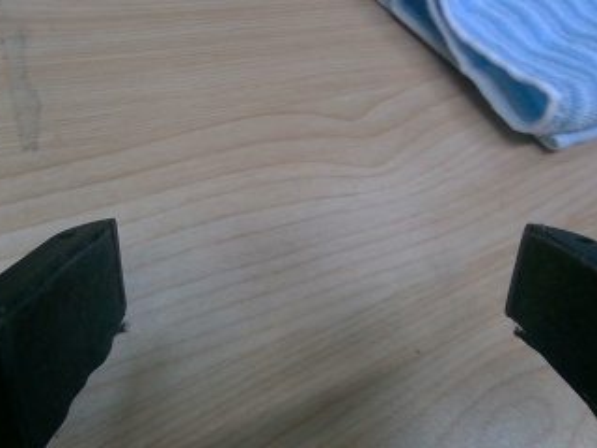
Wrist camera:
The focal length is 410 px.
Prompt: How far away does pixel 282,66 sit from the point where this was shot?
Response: 18.3 centimeters from the camera.

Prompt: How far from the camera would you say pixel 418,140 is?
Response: Pixel 418,140 sits about 17.2 centimeters away.

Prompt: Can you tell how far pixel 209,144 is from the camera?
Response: Depth: 15.2 centimeters.

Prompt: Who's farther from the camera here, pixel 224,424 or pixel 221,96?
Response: The more distant is pixel 221,96.

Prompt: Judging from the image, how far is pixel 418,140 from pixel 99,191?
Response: That's roughly 12.6 centimeters.

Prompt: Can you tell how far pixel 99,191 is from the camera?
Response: 13.4 centimeters or so.

